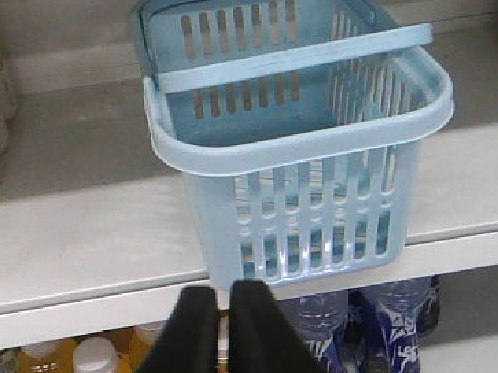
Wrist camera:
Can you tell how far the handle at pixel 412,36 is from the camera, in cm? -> 40.6 cm from the camera.
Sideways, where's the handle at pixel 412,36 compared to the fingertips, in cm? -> 11.9 cm right, approximately.
